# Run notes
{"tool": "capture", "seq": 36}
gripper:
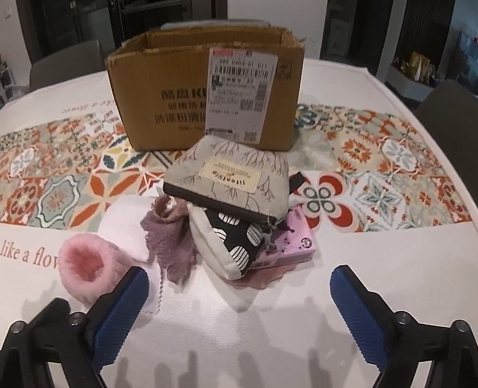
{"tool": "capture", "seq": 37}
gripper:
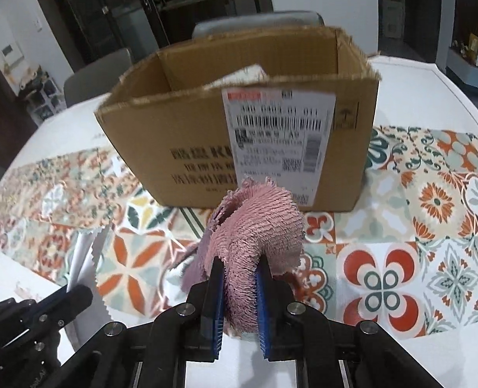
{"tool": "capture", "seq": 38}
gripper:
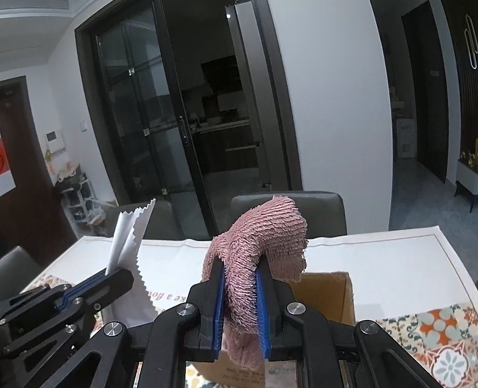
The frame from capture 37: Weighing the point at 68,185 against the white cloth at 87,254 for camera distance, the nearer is the white cloth at 87,254.
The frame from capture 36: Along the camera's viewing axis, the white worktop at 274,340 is 18 centimetres out.
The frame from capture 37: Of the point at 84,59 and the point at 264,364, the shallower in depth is the point at 264,364.
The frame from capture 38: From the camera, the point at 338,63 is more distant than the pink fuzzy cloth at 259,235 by 96 centimetres.
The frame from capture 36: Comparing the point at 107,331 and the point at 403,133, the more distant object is the point at 403,133.
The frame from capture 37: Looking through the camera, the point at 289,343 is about 6 centimetres away.
